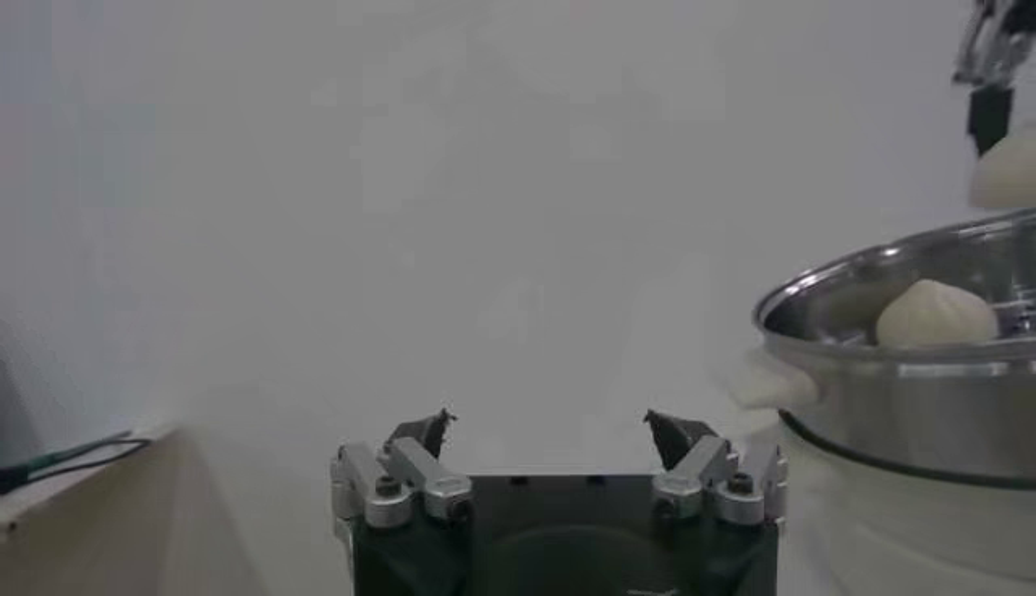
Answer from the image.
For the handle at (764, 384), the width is 46 millimeters.
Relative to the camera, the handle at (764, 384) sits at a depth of 332 millimeters.
